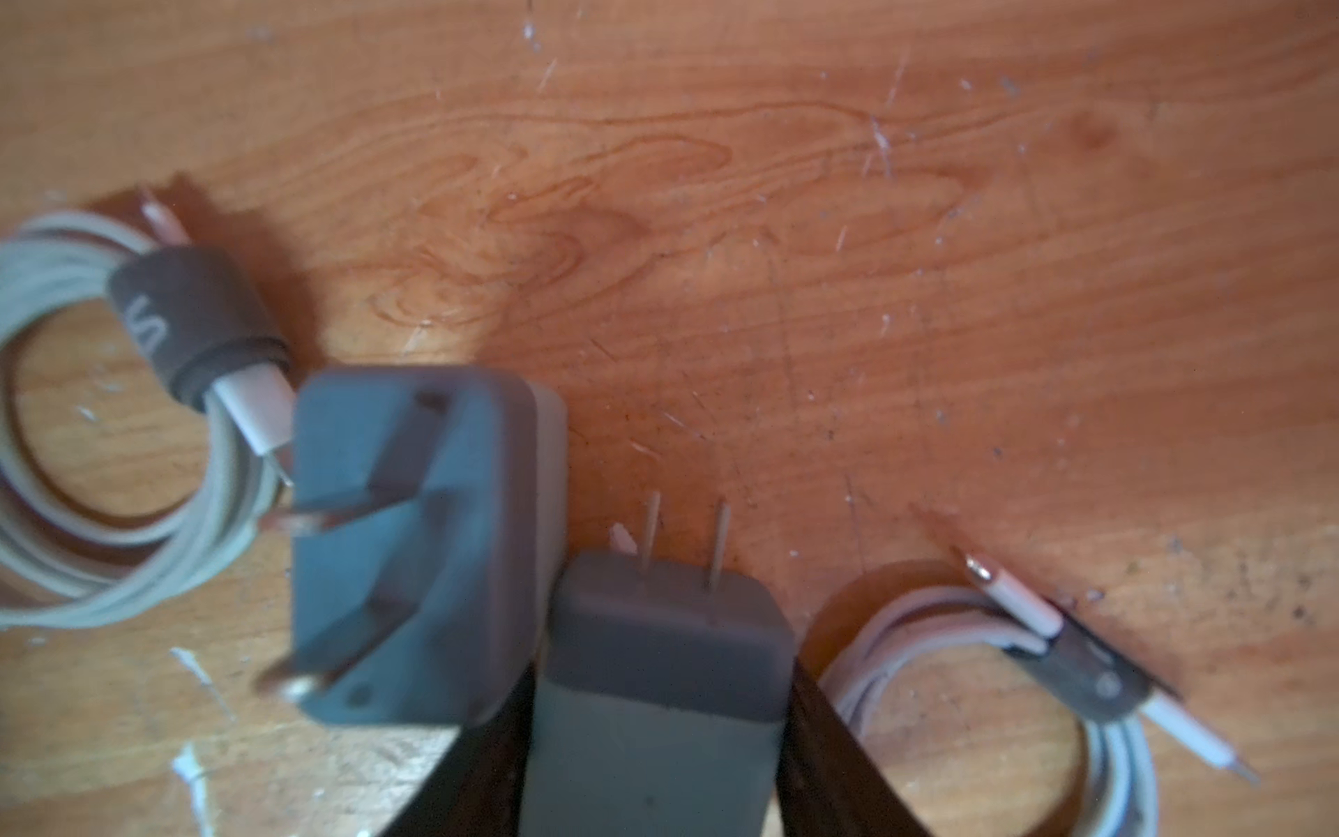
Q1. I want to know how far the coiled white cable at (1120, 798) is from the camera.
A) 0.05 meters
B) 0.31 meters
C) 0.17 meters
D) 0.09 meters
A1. D)

